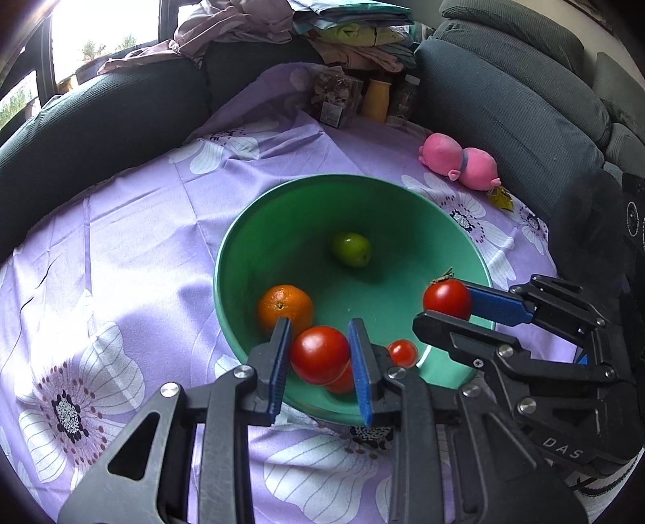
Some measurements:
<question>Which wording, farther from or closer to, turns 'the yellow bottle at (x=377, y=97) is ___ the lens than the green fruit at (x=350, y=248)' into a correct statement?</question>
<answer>Farther from.</answer>
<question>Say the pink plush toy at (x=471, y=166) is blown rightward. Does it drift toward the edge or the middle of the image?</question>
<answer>The edge.</answer>
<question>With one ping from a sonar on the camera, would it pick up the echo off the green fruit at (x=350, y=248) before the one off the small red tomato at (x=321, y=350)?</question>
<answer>No.</answer>
